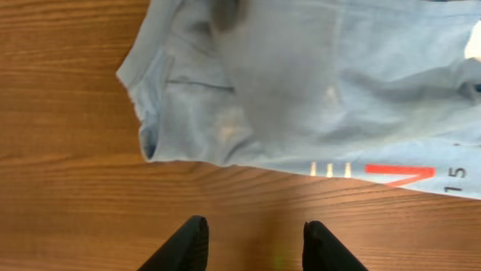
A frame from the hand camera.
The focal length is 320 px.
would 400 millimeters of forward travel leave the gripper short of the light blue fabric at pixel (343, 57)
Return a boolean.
false
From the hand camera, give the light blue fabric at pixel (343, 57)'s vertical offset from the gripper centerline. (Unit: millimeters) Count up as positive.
+9
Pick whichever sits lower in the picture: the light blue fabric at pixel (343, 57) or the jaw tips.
the jaw tips
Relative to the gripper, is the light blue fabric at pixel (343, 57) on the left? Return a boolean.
false
